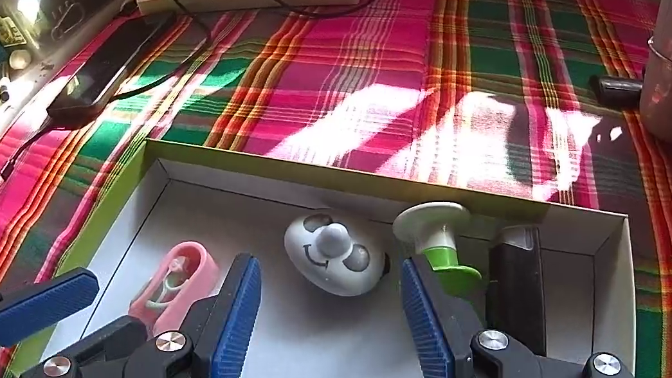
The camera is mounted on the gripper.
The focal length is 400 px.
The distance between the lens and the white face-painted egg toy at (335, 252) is 15.7 centimeters.
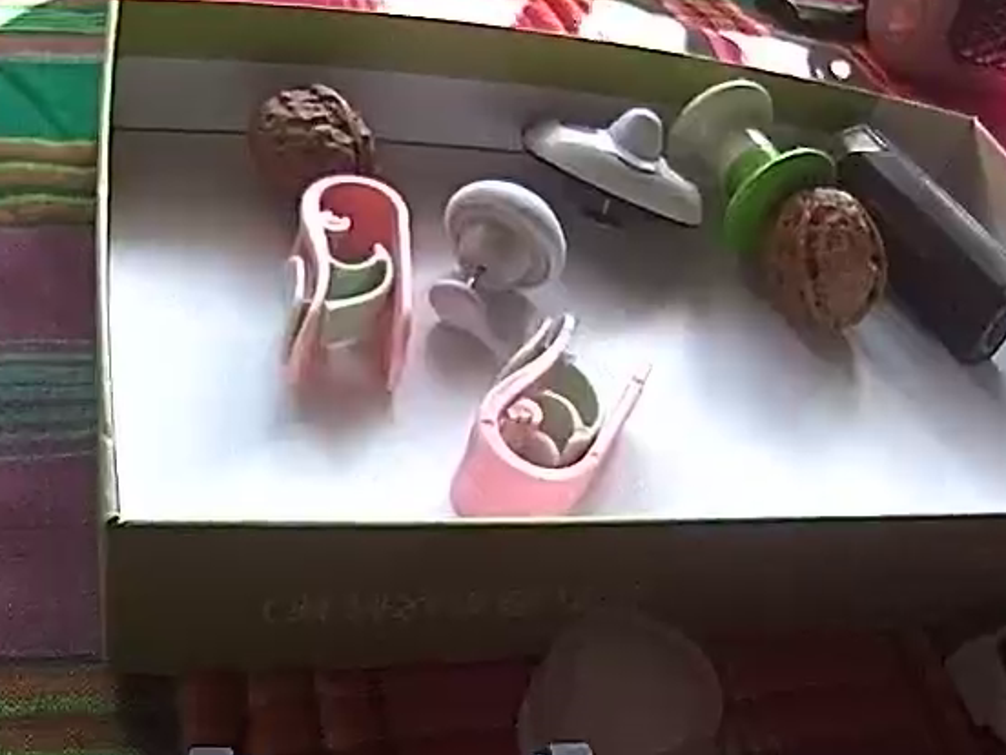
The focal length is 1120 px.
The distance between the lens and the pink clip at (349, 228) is 21.2 centimeters.
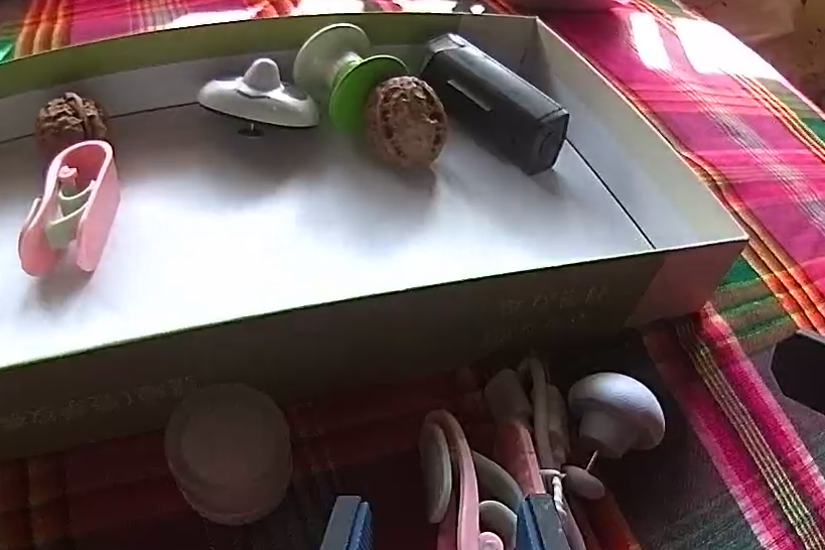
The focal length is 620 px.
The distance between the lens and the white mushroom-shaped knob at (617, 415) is 14.3 centimeters.
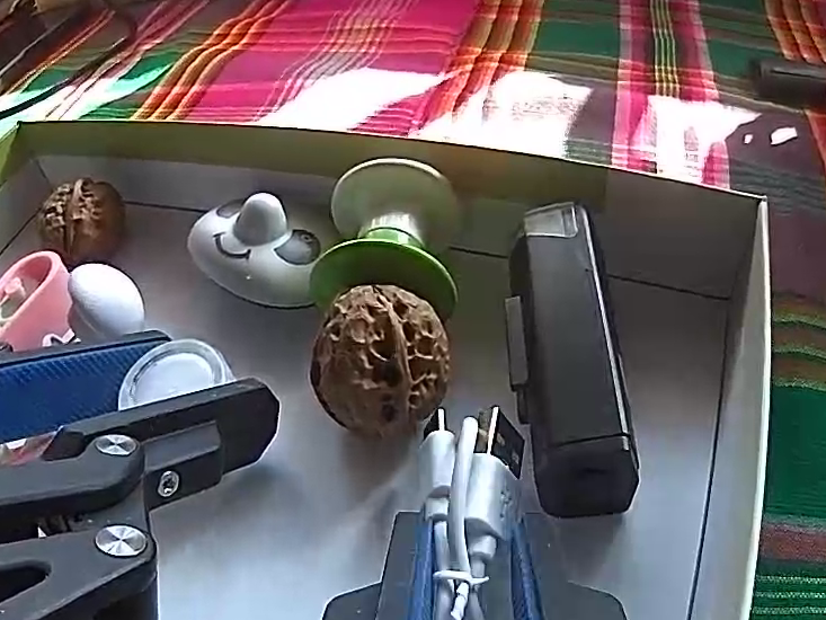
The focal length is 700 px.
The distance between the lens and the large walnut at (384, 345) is 13.6 centimeters.
